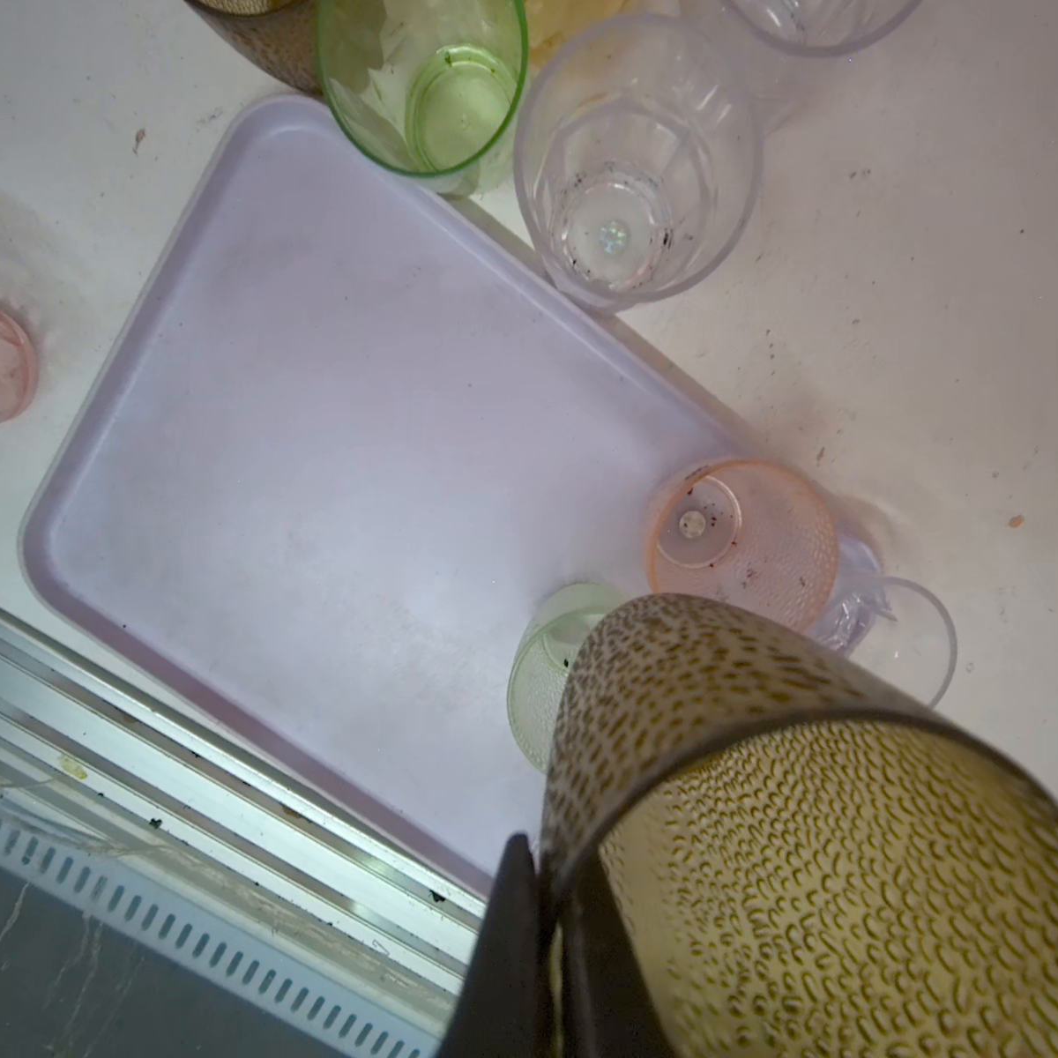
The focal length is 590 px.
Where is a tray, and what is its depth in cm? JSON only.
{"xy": [367, 446], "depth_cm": 30.4}
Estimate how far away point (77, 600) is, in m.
0.313
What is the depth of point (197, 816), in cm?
34.0
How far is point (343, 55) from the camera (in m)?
0.213
